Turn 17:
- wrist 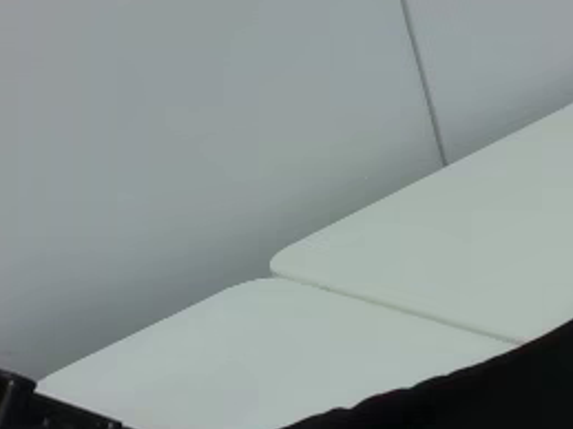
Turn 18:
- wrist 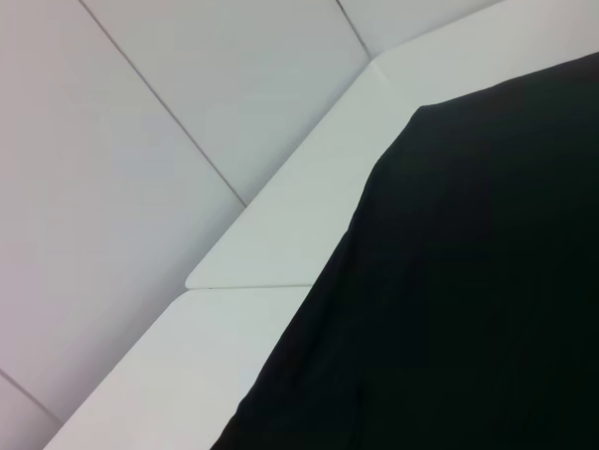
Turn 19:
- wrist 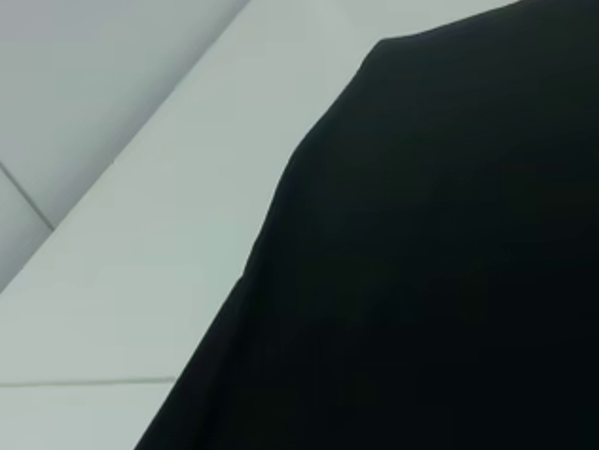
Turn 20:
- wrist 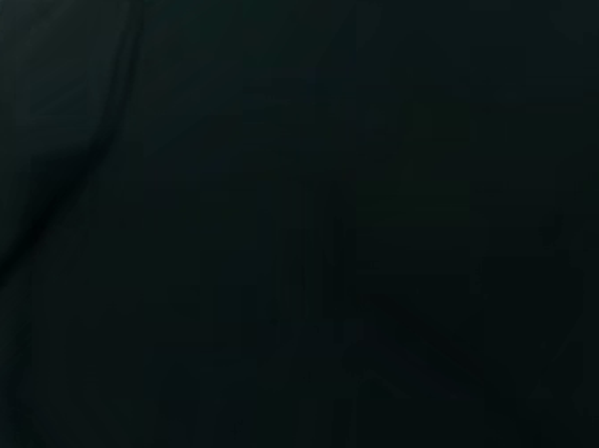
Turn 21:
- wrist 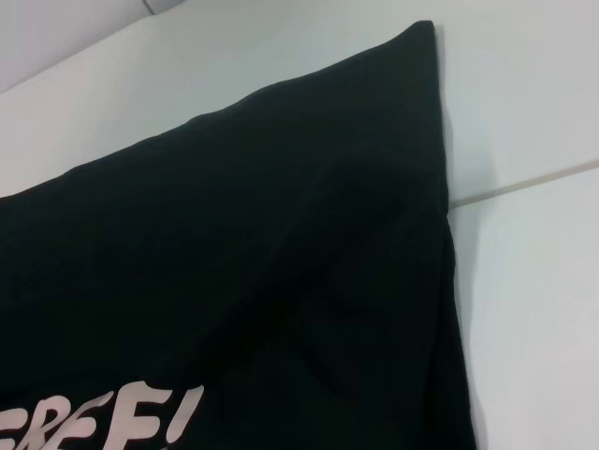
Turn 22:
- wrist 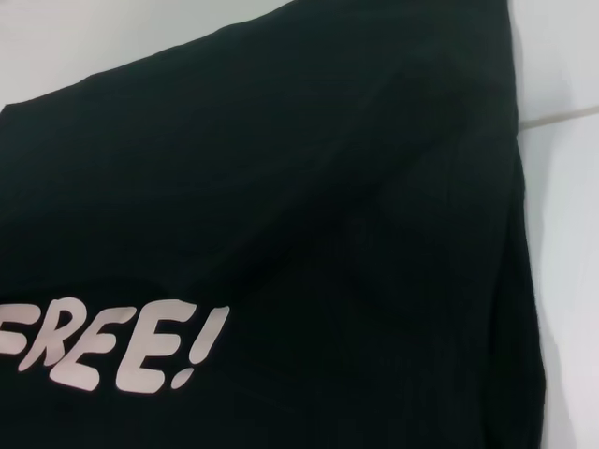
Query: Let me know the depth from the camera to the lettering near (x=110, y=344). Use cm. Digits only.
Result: 32.5
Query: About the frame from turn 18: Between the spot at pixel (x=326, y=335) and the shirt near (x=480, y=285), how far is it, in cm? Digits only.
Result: 13.7
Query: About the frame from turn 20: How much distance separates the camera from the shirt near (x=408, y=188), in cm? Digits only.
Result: 29.6
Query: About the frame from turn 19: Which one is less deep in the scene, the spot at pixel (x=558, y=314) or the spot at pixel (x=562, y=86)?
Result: spot at pixel (x=558, y=314)
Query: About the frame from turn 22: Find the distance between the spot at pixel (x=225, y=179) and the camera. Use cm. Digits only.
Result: 36.9
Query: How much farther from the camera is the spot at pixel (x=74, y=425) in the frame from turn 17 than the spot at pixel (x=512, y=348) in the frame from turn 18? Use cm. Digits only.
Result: 16.0
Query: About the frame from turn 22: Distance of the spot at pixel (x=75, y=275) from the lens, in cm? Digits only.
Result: 38.1
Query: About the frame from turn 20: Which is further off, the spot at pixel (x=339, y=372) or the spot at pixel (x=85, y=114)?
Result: spot at pixel (x=85, y=114)
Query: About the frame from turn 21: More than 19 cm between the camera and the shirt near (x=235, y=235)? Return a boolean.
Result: True
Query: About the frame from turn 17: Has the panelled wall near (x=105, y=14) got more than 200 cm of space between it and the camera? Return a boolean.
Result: False
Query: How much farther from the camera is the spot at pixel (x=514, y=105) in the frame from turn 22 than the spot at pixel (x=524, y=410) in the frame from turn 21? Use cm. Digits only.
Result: 5.6
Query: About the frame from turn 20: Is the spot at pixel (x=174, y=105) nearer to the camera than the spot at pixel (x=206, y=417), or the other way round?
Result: spot at pixel (x=206, y=417)
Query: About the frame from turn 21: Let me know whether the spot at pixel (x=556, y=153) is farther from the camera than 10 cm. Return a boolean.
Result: True
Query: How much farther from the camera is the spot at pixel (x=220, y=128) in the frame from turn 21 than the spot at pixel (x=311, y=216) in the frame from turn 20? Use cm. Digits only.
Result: 20.2
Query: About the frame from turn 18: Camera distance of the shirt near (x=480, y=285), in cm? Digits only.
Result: 44.4
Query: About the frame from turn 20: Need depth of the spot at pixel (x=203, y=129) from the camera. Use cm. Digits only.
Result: 38.0
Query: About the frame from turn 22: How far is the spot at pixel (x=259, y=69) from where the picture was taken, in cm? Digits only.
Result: 44.1
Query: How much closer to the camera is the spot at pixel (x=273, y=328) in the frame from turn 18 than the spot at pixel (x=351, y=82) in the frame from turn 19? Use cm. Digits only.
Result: 19.0
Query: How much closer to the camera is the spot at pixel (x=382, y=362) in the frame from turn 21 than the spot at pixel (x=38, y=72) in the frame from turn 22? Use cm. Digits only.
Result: 40.9
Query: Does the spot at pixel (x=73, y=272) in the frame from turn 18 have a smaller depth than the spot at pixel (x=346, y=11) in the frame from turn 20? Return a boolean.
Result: False
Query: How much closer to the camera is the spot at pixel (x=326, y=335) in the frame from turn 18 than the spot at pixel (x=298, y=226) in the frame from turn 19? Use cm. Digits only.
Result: 13.8
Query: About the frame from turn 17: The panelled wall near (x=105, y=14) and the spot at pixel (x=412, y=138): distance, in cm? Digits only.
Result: 24.1
